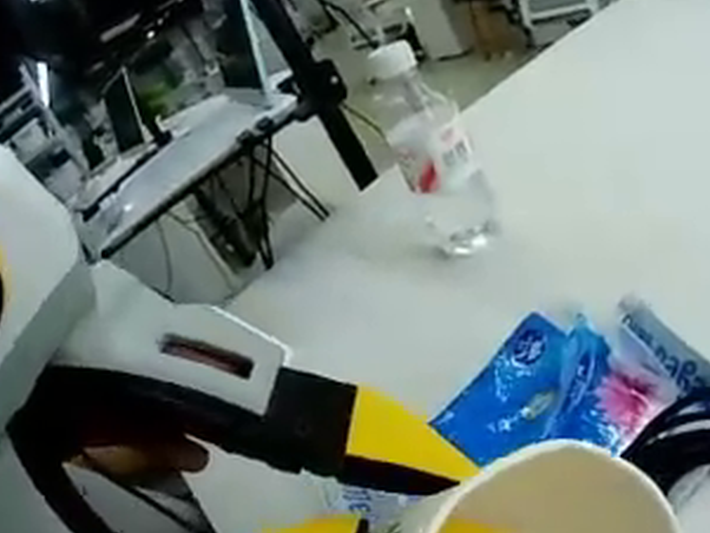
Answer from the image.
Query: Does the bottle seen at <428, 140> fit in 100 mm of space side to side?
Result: Yes
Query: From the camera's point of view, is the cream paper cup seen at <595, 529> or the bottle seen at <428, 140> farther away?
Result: The bottle
